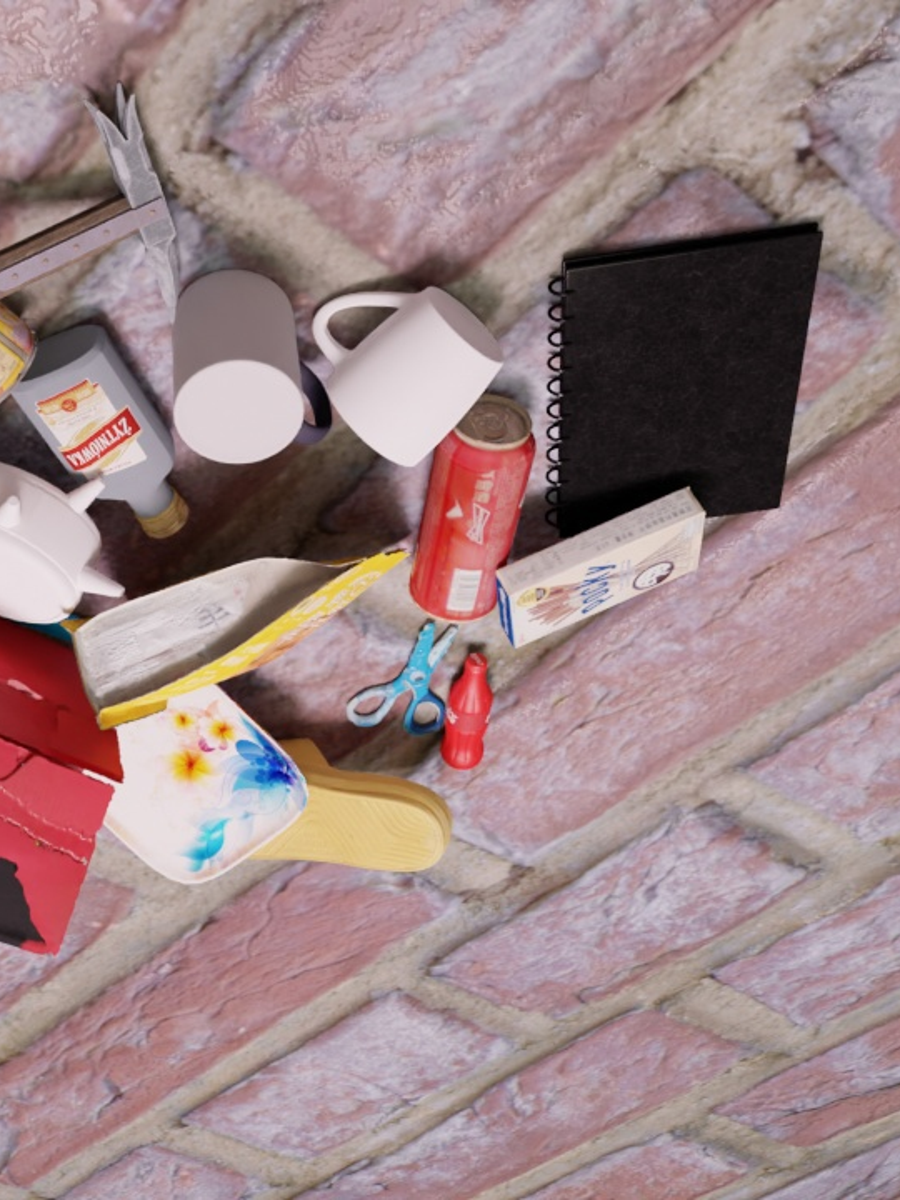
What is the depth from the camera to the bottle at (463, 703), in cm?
124.2
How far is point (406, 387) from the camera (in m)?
0.932
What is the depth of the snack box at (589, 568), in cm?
109.2
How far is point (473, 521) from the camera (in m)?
1.035
